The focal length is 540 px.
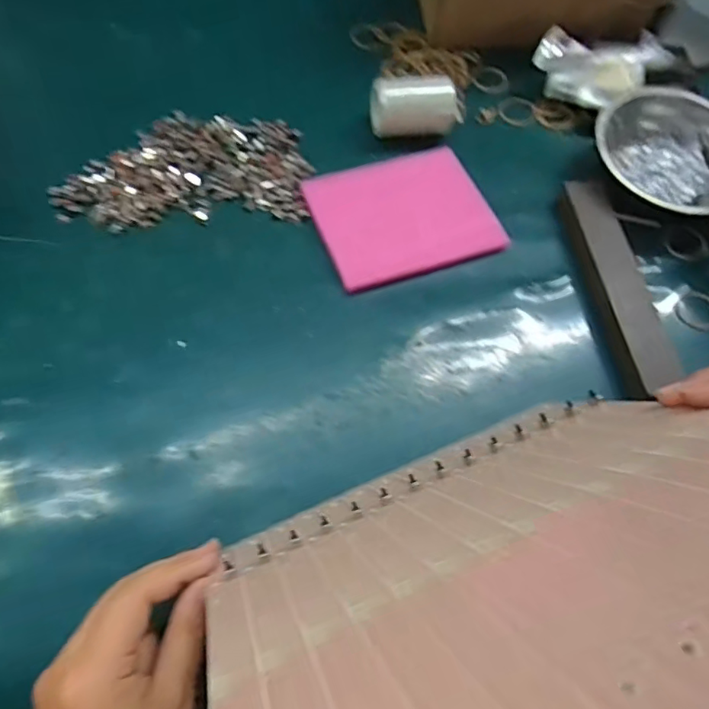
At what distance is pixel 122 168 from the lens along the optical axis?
1.421 feet

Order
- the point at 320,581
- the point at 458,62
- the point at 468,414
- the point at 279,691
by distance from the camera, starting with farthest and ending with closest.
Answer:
the point at 458,62
the point at 468,414
the point at 320,581
the point at 279,691

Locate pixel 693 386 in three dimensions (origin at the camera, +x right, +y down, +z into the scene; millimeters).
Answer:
(154, 15, 251)

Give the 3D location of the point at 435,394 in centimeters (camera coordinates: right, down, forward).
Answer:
(5.6, 2.8, 37.6)

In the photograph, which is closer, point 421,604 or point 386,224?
point 421,604

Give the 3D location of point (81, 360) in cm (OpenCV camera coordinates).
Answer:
(-19.1, 0.4, 36.8)

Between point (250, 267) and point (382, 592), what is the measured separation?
281 mm

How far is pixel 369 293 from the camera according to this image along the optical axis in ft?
1.33

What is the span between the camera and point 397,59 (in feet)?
1.77

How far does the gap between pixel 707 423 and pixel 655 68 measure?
43.2cm

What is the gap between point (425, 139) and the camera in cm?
49.4

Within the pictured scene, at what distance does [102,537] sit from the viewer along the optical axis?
31.3 centimetres

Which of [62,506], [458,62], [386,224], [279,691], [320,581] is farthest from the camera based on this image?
[458,62]

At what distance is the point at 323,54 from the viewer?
53.2 cm

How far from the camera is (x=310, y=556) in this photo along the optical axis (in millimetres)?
244

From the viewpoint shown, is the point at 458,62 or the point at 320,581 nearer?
the point at 320,581

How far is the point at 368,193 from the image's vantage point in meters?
0.45

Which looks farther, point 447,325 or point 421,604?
point 447,325

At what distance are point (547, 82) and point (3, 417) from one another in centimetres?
53.0

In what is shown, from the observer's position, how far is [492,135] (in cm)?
50.6

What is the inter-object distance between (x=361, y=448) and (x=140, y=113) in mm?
371

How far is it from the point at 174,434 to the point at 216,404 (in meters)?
0.03

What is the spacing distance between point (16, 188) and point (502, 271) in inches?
15.70
